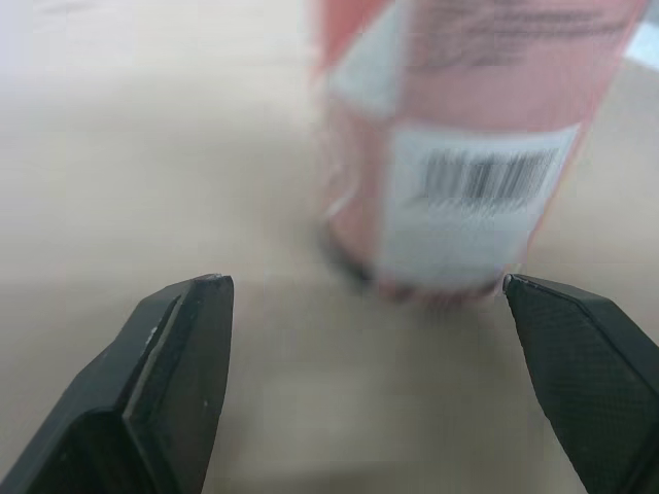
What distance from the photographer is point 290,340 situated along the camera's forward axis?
0.095 m

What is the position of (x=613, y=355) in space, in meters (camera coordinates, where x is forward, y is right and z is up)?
(0.064, 0.045, -0.017)

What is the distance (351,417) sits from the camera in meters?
0.082

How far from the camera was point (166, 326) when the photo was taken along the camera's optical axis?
6.7 cm

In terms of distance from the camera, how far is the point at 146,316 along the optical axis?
0.069 metres

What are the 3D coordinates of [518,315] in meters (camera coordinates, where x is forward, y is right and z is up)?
(0.088, 0.041, -0.015)

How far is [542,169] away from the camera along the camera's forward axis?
0.076 meters

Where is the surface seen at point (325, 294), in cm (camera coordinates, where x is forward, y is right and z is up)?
(10.5, -0.1, -1.2)

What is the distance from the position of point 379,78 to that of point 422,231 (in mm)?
31

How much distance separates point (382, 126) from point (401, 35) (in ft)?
0.051

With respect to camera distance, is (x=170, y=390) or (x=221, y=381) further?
(x=221, y=381)

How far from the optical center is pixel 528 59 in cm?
6.1

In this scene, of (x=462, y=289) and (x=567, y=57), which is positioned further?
(x=462, y=289)

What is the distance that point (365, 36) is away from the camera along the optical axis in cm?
6.7

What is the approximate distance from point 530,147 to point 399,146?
0.023m

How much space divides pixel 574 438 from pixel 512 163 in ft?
0.169

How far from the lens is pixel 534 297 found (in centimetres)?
8.4

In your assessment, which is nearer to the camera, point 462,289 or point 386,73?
point 386,73

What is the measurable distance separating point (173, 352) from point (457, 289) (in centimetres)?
6.2

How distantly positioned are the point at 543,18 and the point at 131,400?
79 mm

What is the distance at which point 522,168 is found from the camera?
7.4 cm
